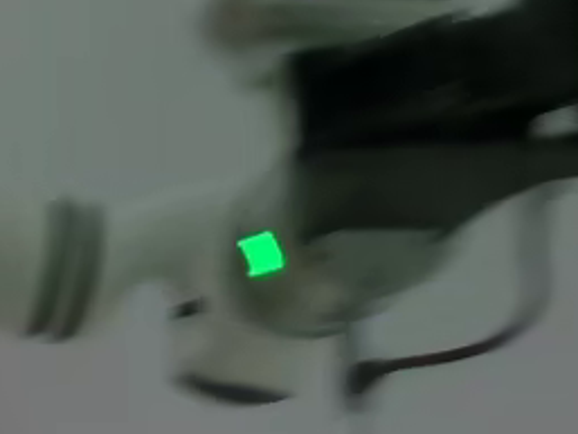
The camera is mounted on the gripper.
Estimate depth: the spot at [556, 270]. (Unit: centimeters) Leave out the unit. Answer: 86.9
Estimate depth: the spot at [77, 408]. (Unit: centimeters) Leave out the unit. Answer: 82.4
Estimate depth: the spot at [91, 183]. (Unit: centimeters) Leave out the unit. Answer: 81.6
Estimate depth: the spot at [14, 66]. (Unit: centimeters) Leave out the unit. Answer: 80.4
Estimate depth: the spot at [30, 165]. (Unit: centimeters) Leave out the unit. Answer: 80.9
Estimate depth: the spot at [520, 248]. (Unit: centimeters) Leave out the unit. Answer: 86.4
